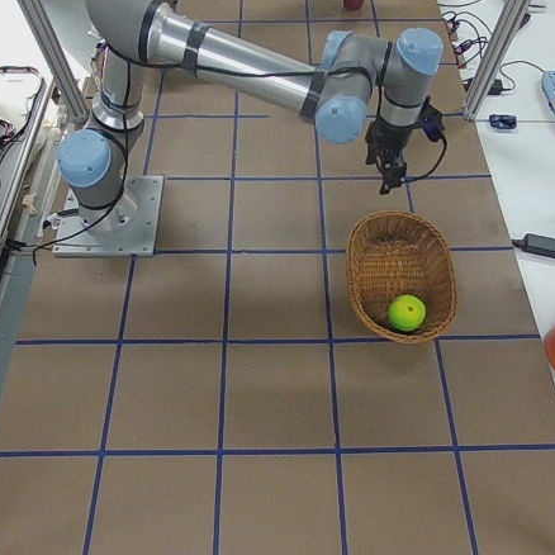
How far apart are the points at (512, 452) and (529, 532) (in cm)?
14.0
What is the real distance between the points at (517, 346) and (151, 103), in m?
1.226
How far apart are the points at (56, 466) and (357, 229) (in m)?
0.832
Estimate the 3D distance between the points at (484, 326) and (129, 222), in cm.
89.7
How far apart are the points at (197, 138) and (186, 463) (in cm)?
89.7
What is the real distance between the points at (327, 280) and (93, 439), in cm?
62.3
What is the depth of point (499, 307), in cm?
109.5
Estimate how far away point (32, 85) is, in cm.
244.8
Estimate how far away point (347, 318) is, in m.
1.089
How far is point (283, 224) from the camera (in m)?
1.223
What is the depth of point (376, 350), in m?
1.052
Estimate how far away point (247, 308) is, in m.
1.103
